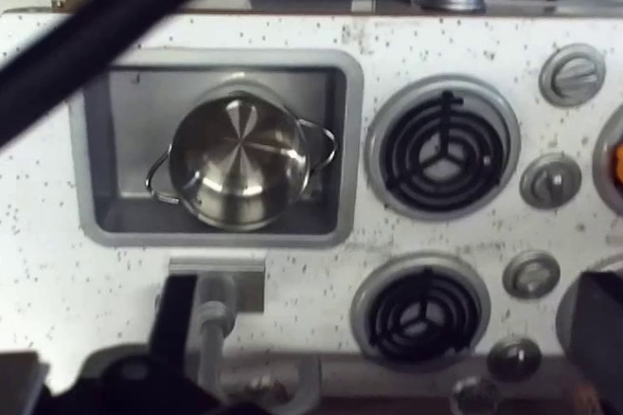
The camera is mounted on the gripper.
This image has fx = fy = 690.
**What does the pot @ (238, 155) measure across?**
13.0 centimeters

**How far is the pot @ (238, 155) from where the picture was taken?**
63.9 centimeters

